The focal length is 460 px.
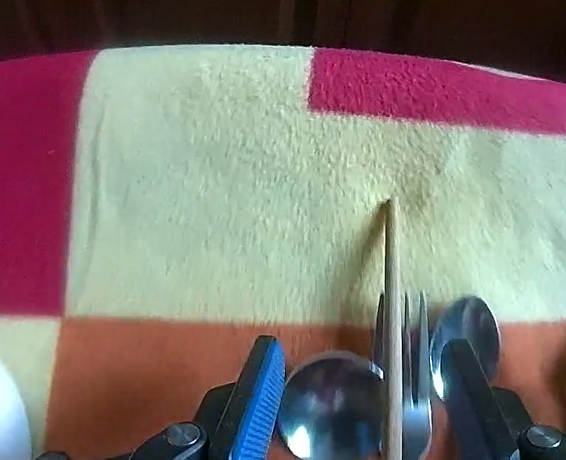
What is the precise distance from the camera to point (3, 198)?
0.176 meters

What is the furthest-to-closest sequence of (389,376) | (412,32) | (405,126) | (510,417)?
1. (412,32)
2. (405,126)
3. (389,376)
4. (510,417)

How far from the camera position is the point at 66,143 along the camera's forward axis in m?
0.174

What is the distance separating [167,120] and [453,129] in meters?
0.114

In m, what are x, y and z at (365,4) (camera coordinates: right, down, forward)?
(0.101, -0.302, 0.550)

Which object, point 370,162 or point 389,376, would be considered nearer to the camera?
point 389,376

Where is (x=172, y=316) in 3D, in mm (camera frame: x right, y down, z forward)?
(-44, 33, 174)

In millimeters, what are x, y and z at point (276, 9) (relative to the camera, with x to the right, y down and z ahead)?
(-18, -297, 569)

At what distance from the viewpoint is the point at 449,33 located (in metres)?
0.572

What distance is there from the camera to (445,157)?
0.174 meters

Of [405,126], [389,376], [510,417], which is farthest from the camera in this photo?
[405,126]

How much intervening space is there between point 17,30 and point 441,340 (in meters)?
0.738

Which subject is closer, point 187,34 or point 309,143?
point 309,143

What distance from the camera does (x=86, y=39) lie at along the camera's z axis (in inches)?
24.08

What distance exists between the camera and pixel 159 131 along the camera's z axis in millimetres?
174

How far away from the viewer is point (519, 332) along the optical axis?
0.170 meters

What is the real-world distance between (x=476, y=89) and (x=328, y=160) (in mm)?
70

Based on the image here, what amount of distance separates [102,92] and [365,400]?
6.15 inches

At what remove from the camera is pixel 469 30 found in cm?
56.2

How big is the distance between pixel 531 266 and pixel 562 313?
0.027m

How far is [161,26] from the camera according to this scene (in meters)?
0.596

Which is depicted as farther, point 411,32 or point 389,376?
point 411,32

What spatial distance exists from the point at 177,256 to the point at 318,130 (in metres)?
0.074
